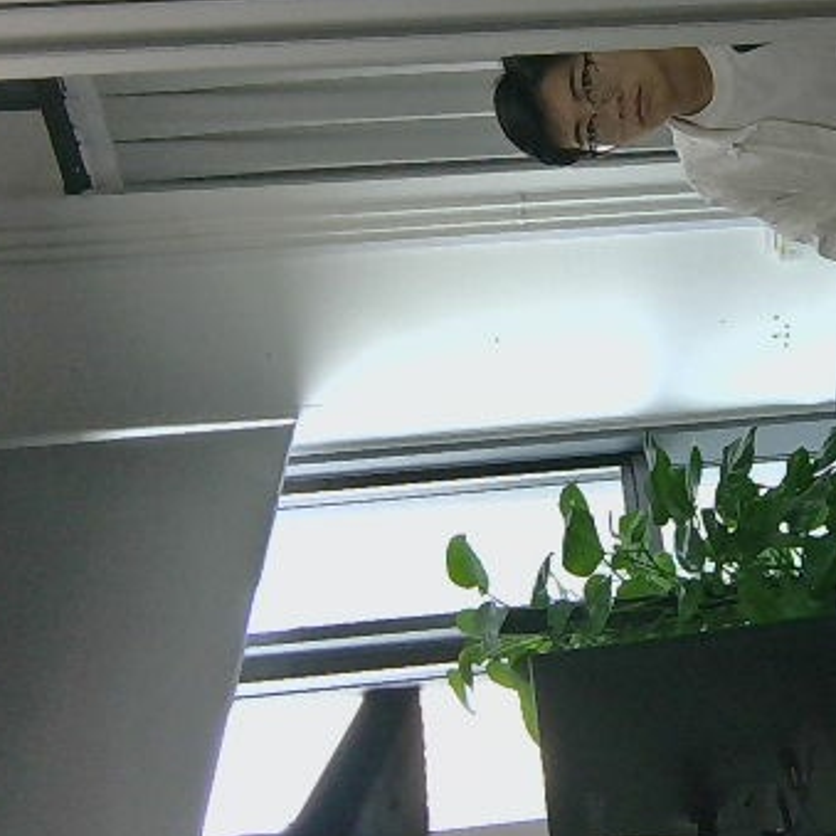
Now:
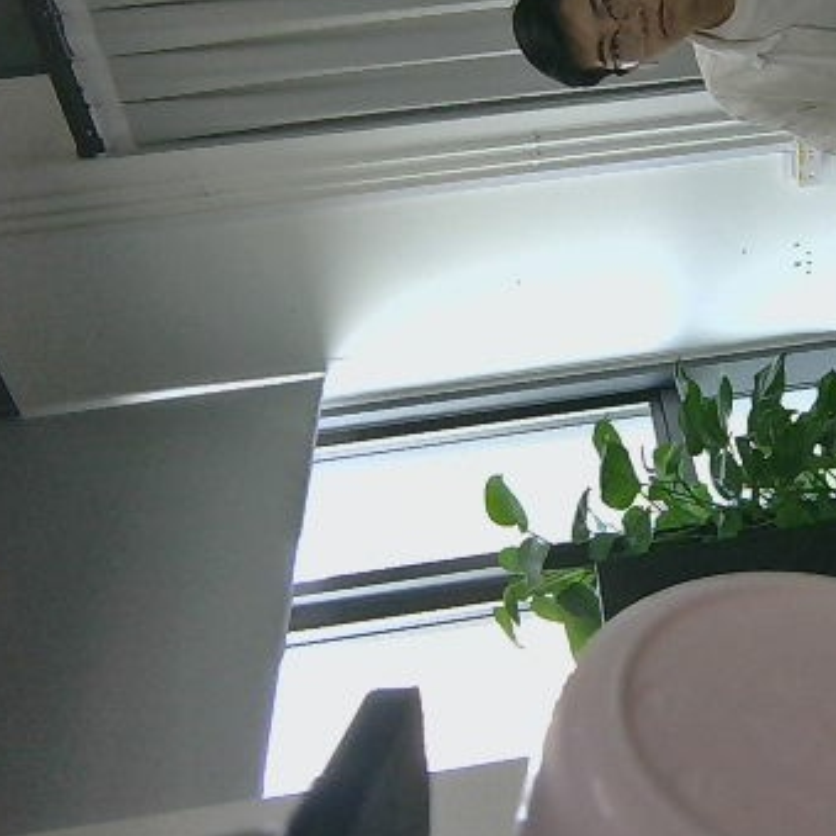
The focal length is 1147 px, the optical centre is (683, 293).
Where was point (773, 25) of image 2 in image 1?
[749, 116]
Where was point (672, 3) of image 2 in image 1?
[649, 91]
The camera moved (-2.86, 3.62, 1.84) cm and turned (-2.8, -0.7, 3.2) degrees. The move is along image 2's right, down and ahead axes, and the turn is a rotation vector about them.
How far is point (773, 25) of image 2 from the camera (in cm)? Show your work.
In image 1: (749, 116)
Lens distortion: small
With the camera's turn undone = (749, 116) rotated by (2.8, 0.7, -3.2) degrees = (752, 54)
Shift in y = 54 - 25 = 29 px
Pixels from centre = 54 - 293 = -239 px
Depth = (focal length * move down - pixels from centre * move ahead) / shift = (1147 * 3.62 - (-239) * 1.84) / 29 = (4152.14 - (-439.76)) / 29 = 4591.9 / 29 = 158.3 cm
